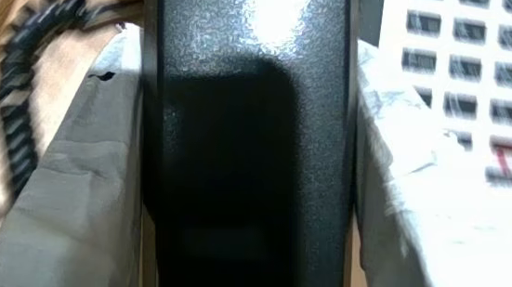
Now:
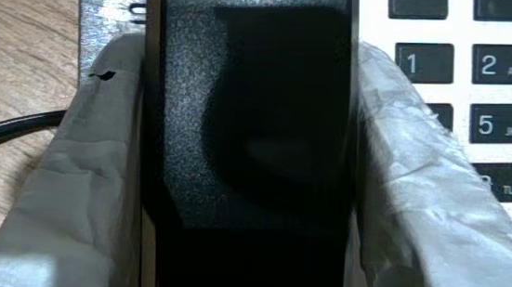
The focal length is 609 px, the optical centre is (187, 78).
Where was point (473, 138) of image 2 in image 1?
[453, 37]
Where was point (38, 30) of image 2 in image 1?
out of view
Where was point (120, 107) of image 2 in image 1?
on the gripper
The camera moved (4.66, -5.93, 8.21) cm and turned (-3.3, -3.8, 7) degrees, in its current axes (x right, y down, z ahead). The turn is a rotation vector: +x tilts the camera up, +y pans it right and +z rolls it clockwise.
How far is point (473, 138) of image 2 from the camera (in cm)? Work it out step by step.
In image 1: (453, 37)
Lens distortion: small
With the camera's turn undone = (453, 37) rotated by (3.3, 3.8, -7) degrees = (495, -36)
Shift in y = -36 - 138 = -174 px
Pixels from centre = -36 - 78 = -114 px
Depth = (focal length * move down - pixels from centre * move ahead) / shift = (609 * (-5.93) - (-114) * 8.21) / (-174) = (-3611.37 - (-935.94)) / (-174) = -2675.43 / (-174) = 15.4 cm
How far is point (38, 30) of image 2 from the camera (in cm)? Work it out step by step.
In image 1: out of view, so can't triangulate
Estimated depth ~ 19.5 cm
